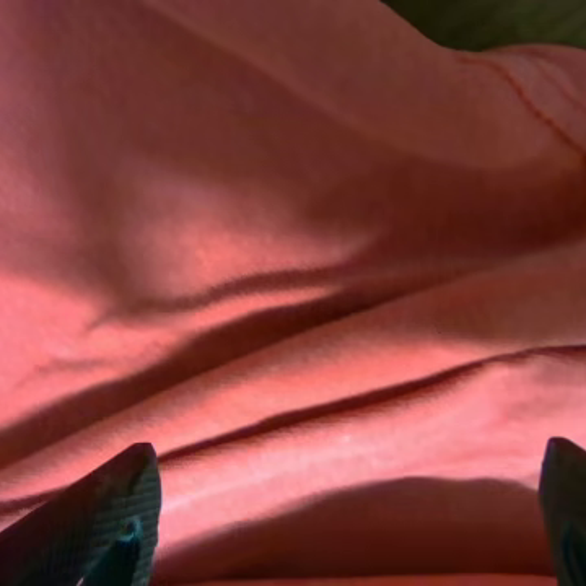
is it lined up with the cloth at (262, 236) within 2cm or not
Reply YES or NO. NO.
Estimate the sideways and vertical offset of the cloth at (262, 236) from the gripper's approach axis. 1.7cm to the left; 3.7cm up.
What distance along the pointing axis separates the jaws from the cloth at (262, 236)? ~3.0cm.
